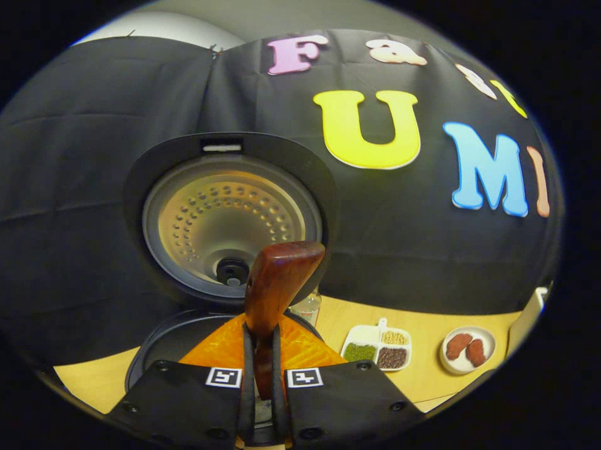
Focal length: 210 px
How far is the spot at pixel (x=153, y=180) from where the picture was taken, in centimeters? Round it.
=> 13
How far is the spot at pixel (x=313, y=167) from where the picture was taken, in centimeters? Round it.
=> 15
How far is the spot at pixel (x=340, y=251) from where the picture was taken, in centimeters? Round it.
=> 63
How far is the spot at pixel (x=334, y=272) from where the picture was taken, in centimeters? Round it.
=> 65
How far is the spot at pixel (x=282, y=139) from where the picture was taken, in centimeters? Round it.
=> 13
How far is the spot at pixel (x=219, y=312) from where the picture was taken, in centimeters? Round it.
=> 21
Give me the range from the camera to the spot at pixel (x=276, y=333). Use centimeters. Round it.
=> 10
